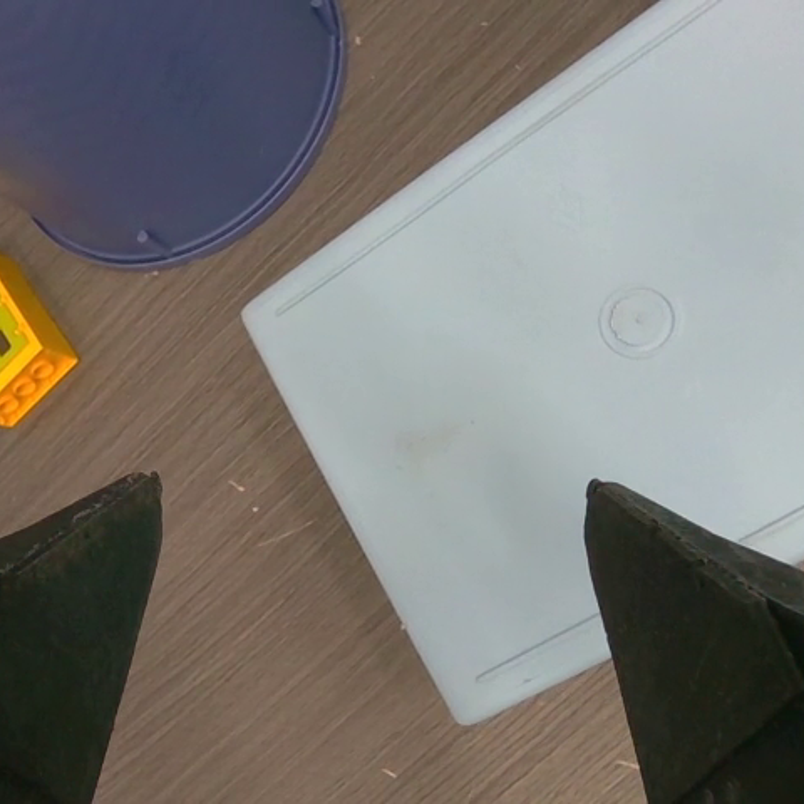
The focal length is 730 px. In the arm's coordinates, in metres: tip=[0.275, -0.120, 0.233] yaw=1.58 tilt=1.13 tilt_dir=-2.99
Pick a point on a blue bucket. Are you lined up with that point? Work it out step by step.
Blue bucket: pixel (134, 113)
Spot straight below the gripper: (484, 534)
Error right in the picture ≈ -0.148 m
Error up in the picture ≈ 0.192 m
Picture right, in the arm's axes = (cos(yaw), sin(yaw)) = (cos(1.58), sin(1.58)) = (-0.009, 1.000)
Picture up, in the arm's axes = (-sin(yaw), cos(yaw)) = (-1.000, -0.009)
Move = error right × picture right + error up × picture up = -0.148 × (-0.009, 1.000) + 0.192 × (-1.000, -0.009) = (-0.191, -0.150) m
New position = tip + move = (0.275, -0.120) + (-0.191, -0.150) = (0.084, -0.270) m
Distance to move = √((-0.191)² + (-0.150)²) = 0.243 m
Lined up (within 0.02 m)? 0.243 ≥ 0.02, so no
